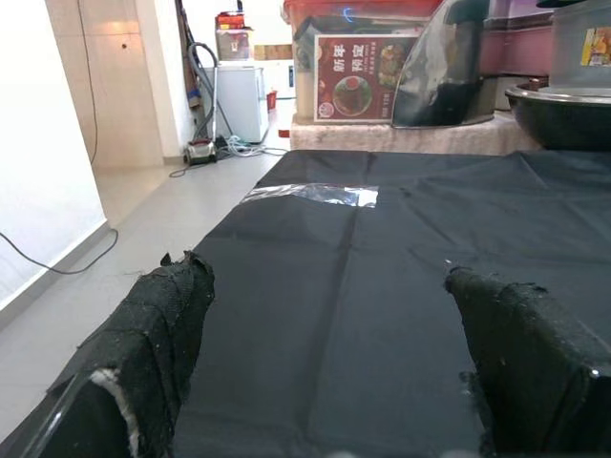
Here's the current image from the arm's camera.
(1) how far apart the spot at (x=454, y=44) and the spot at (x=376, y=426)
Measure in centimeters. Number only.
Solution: 87
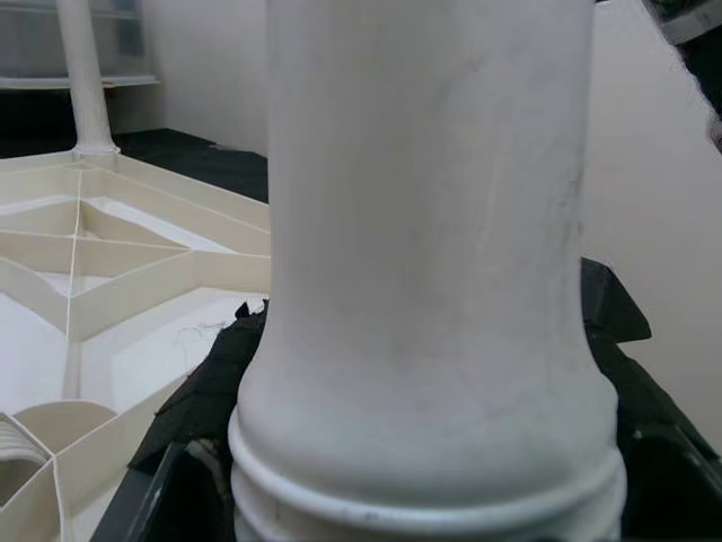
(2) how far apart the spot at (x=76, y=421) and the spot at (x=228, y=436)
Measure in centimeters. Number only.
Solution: 19
